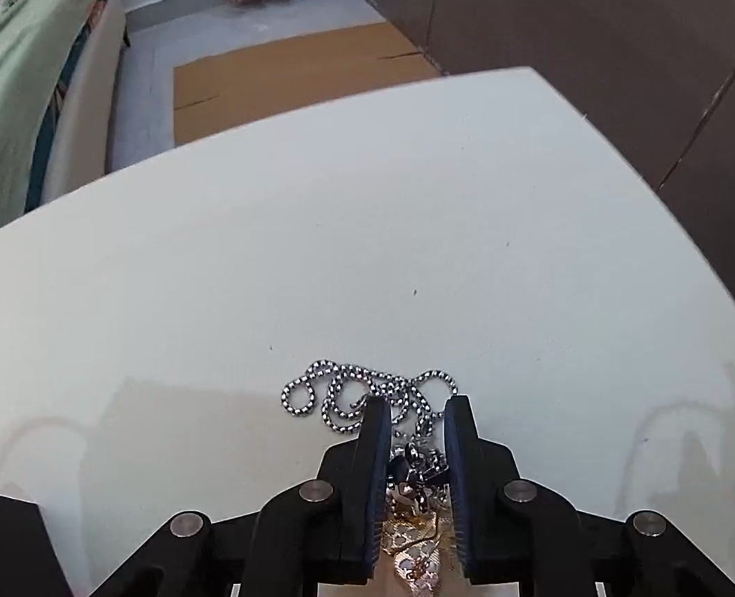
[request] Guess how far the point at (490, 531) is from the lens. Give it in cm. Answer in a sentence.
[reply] The point at (490, 531) sits about 6.8 cm away.
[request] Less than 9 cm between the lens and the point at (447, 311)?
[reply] no
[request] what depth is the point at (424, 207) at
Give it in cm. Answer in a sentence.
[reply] I'd say 18.5 cm.
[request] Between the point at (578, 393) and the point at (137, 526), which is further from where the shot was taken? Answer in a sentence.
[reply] The point at (578, 393) sits farther back.
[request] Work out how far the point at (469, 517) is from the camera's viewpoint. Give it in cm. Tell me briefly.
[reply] About 7.2 cm from the camera.
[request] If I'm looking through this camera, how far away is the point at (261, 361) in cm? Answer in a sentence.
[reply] The point at (261, 361) sits about 15.1 cm away.
